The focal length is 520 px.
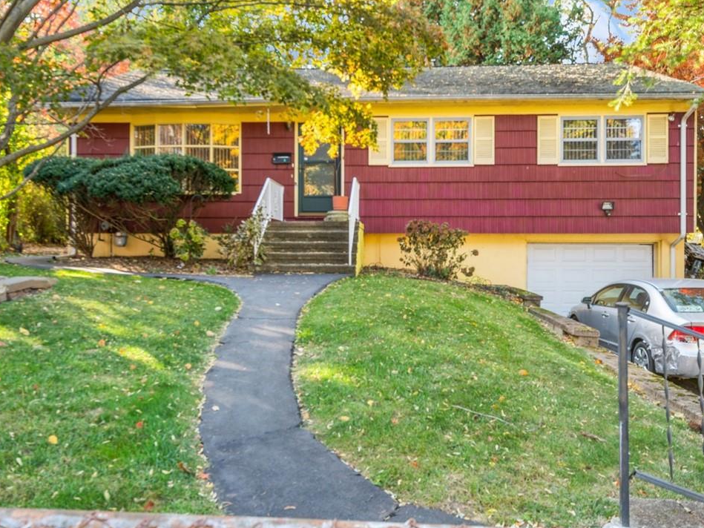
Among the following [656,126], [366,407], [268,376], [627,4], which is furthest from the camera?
[627,4]

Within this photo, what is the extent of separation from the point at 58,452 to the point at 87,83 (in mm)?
4762

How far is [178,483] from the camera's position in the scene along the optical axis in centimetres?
313

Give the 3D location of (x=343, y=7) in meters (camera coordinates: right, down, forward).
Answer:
(-0.12, -3.65, 7.44)

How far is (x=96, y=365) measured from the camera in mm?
4655

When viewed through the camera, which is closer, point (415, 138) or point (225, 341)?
point (225, 341)

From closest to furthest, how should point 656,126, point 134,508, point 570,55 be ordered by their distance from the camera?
point 134,508 → point 656,126 → point 570,55

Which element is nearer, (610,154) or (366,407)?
(366,407)

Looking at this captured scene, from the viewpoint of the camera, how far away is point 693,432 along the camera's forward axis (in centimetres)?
472

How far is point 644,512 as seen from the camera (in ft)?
9.04

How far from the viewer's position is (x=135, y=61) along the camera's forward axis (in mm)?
5677

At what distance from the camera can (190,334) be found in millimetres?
5928

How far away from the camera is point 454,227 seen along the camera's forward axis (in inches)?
499

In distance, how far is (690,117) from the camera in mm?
12244

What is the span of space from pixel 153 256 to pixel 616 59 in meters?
10.5

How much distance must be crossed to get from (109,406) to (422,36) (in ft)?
20.4

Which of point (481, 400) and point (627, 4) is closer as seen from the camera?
point (481, 400)

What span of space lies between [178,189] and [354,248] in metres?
3.71

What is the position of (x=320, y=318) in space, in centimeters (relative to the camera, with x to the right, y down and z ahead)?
(-40, 69, 668)

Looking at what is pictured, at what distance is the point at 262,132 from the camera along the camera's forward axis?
42.8 feet

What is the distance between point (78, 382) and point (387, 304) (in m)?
4.12

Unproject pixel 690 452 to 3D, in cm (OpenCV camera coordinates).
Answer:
(264, 148, 407)

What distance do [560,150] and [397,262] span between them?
4697mm
